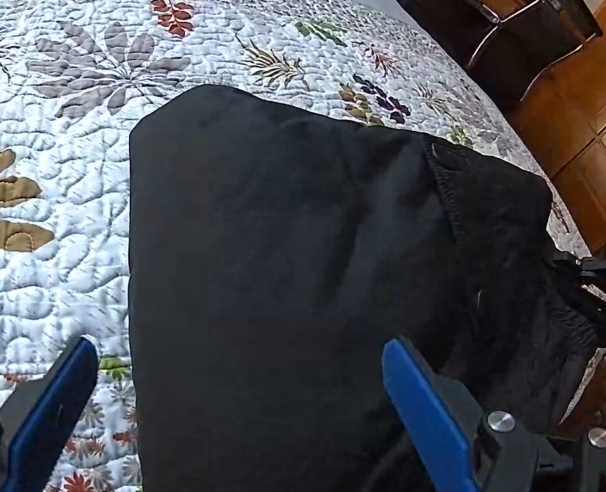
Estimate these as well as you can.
Prompt: Is it the case that point 93,122 is closer to the camera than point 514,121? Write 1 for yes and 0 for no.
Response: 1

Prompt: How far does the camera sit from point 422,4? Give it in cm.
Response: Its depth is about 149.2cm.

Prompt: Let me know whether point 47,144 is farther from the camera than 20cm. Write 1 for yes and 0 for no.
Response: 1

